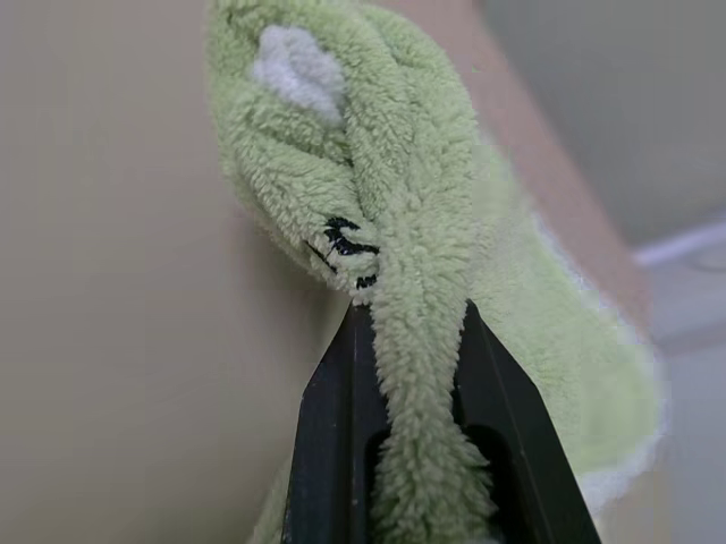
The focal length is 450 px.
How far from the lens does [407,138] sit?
0.245 ft

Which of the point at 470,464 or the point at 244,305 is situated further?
the point at 244,305

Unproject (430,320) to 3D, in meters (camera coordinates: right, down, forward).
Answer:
(0.011, 0.007, 0.065)

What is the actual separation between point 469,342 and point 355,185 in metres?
0.03

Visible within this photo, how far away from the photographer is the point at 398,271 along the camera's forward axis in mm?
67

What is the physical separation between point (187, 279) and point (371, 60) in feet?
0.33

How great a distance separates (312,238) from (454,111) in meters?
0.03

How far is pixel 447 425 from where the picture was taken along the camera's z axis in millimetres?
60

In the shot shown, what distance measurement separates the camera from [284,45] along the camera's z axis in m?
0.08

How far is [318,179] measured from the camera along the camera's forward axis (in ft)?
0.25

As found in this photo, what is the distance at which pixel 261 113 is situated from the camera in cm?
7.7

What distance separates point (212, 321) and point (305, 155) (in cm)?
8.8

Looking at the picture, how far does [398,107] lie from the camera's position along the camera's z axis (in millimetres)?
75

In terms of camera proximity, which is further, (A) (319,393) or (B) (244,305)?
(B) (244,305)

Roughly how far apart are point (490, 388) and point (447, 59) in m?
0.06

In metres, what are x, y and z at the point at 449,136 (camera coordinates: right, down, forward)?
(0.016, -0.023, 0.075)

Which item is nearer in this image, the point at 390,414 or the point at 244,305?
the point at 390,414

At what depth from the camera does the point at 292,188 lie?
0.08m

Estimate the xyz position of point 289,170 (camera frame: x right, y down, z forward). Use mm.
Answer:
(-12, -17, 77)

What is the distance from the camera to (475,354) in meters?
0.06
